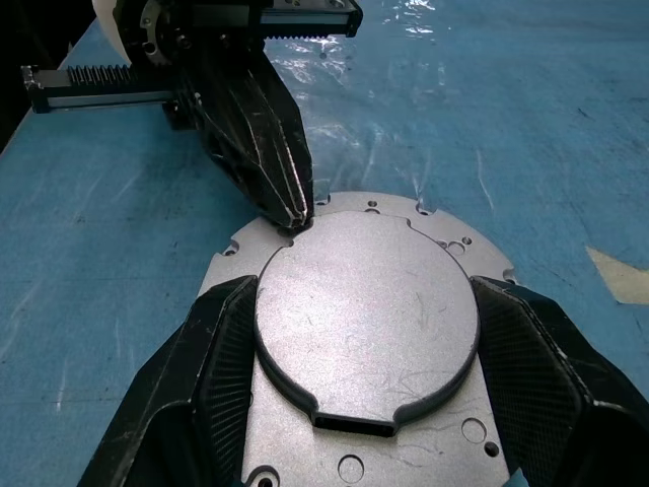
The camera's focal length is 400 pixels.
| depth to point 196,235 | 17 centimetres. |
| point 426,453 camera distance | 8 centimetres. |
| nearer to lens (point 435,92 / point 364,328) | Point 364,328. |
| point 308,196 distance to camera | 11 centimetres. |
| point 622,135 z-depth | 23 centimetres. |
